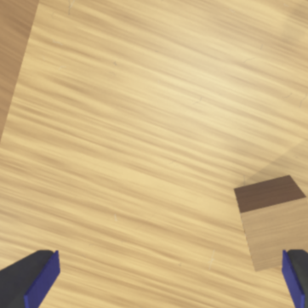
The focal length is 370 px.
The approach-axis offset between the TCP and the cube located at x=275, y=220 is 2 inches.
The cube located at x=275, y=220 is positioned to the gripper's right.
